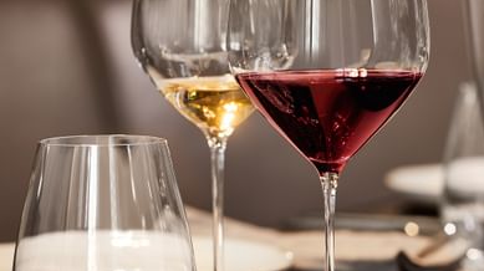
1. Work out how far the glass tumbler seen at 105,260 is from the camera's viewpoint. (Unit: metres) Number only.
1.13
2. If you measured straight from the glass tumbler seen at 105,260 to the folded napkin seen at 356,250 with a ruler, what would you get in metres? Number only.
0.40
